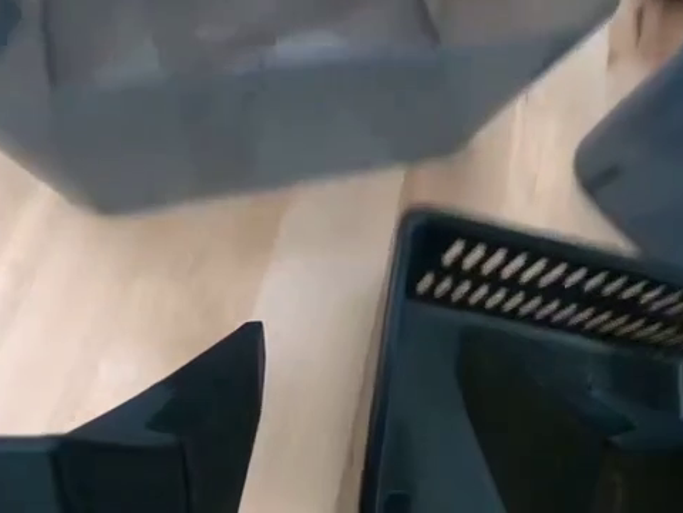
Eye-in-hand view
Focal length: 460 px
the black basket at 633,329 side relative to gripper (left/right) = right
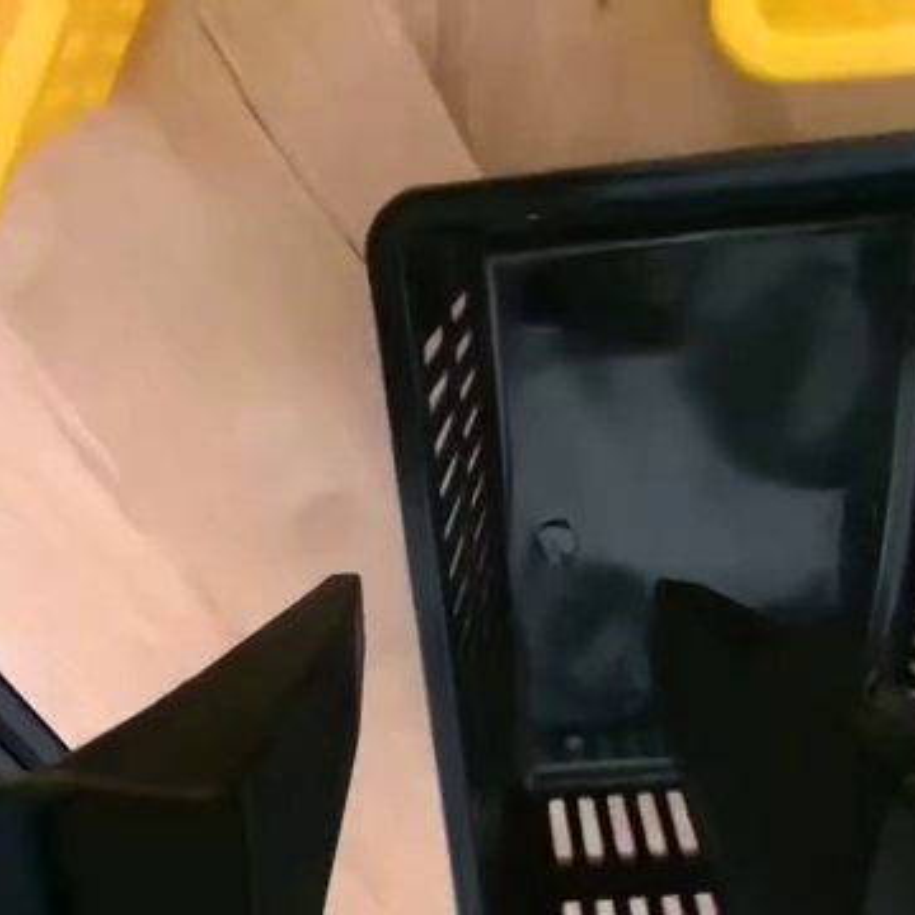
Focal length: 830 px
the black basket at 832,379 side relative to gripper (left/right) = right
